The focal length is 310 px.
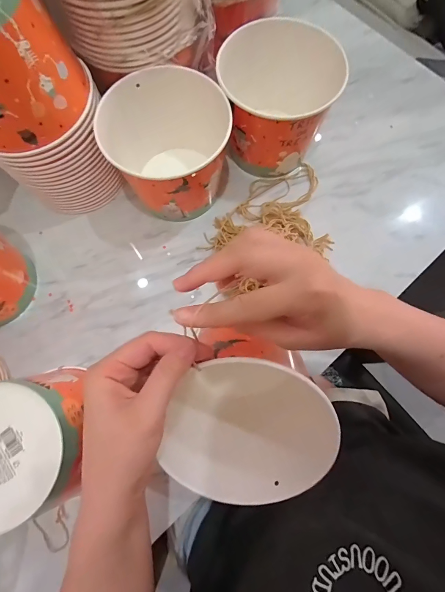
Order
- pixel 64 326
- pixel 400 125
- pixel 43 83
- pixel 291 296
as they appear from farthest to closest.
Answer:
pixel 400 125 → pixel 64 326 → pixel 43 83 → pixel 291 296

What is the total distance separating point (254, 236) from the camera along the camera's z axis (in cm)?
21.6

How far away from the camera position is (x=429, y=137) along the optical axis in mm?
525

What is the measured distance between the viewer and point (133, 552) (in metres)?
0.238

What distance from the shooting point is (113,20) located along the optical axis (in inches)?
13.05

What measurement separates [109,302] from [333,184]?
1.300ft

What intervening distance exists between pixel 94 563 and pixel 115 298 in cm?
30.4

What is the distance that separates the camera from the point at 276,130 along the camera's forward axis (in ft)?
1.293

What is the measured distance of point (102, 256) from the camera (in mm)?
467

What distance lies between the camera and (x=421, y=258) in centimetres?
46.4

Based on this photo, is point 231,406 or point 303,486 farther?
point 231,406

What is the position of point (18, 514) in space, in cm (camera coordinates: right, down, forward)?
(-17.8, 19.1, 26.9)

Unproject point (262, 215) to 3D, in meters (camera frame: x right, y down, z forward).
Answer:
(0.062, -0.122, 0.469)

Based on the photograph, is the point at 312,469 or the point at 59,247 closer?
the point at 312,469

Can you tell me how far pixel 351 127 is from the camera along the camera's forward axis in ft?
1.707

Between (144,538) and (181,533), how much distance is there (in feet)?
0.738

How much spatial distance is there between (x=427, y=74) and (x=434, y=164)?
0.180 metres

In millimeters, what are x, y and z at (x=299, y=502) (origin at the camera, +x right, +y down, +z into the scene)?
(73, 194, 289)

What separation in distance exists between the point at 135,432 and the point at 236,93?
0.515 m

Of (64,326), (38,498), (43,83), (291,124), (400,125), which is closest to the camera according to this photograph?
(38,498)

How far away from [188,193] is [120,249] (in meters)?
0.145

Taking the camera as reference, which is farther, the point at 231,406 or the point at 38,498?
the point at 231,406

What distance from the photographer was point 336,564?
0.221 meters
